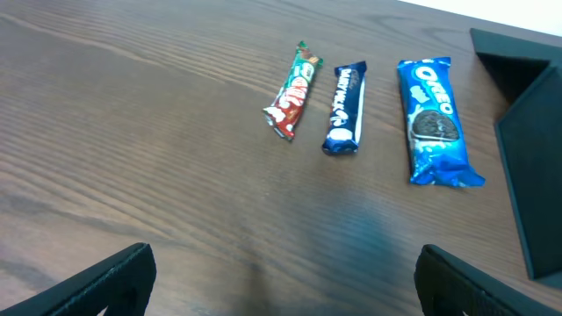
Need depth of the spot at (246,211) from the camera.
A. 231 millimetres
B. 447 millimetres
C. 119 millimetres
A
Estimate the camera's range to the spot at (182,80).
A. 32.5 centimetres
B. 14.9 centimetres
A
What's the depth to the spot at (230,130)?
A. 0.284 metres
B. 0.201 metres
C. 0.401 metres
A
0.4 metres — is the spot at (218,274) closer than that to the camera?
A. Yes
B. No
A
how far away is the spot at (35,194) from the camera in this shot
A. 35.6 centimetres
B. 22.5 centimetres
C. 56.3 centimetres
B
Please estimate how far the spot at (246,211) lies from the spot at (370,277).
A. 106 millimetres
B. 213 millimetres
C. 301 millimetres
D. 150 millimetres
A
